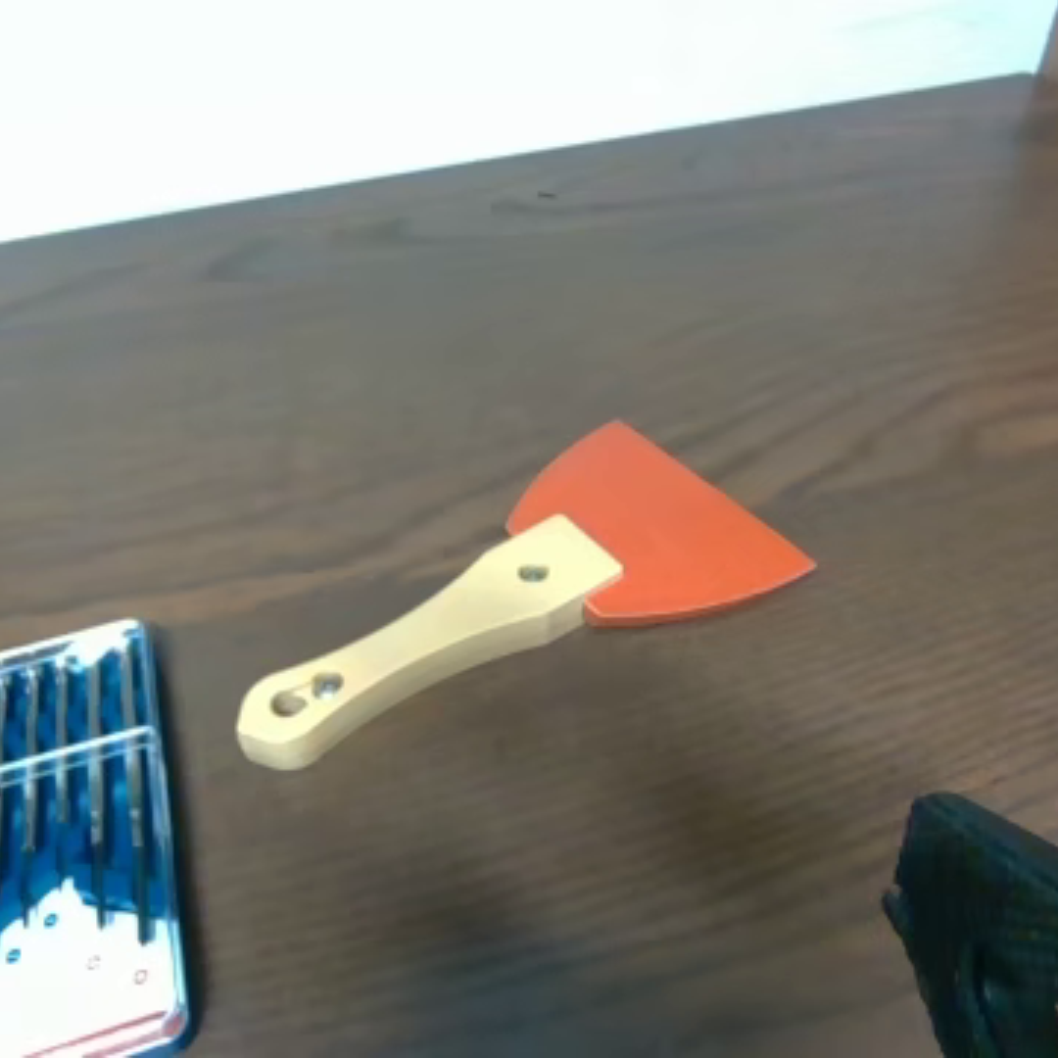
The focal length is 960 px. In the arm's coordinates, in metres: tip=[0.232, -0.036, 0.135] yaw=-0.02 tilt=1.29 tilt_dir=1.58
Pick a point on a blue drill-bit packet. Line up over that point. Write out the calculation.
Blue drill-bit packet: pixel (63, 839)
Spot straight below the gripper: below the picture
Offset right in the picture ≈ -0.120 m
Offset up in the picture ≈ 0.094 m
Picture right, in the arm's axes = (cos(yaw), sin(yaw)) = (cos(-0.02), sin(-0.02)) = (1.000, -0.020)
Picture up, in the arm's axes = (-sin(yaw), cos(yaw)) = (0.020, 1.000)
Move = offset right * picture right + offset up * picture up = -0.120 * (1.000, -0.020) + 0.094 * (0.020, 1.000) = (-0.118, 0.096) m
Goal = tip + move = (0.232, -0.036) + (-0.118, 0.096) = (0.114, 0.060) m
Distance to move = sqrt((-0.118)^2 + 0.096^2) = 0.152 m
Lined up already (within 0.02 m)? 0.152 >= 0.02, so no
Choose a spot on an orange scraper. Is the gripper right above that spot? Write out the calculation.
Orange scraper: pixel (515, 601)
Spot straight below the gripper: below the picture
Offset right in the picture ≈ 0.011 m
Offset up in the picture ≈ 0.164 m
Picture right, in the arm's axes = (cos(yaw), sin(yaw)) = (cos(-0.02), sin(-0.02)) = (1.000, -0.020)
Picture up, in the arm's axes = (-sin(yaw), cos(yaw)) = (0.020, 1.000)
Move = offset right * picture right + offset up * picture up = 0.011 * (1.000, -0.020) + 0.164 * (0.020, 1.000) = (0.014, 0.164) m
Goal = tip + move = (0.232, -0.036) + (0.014, 0.164) = (0.246, 0.128) m
Distance to move = sqrt(0.014^2 + 0.164^2) = 0.165 m
Lined up (within 0.02 m)? 0.165 >= 0.02, so no
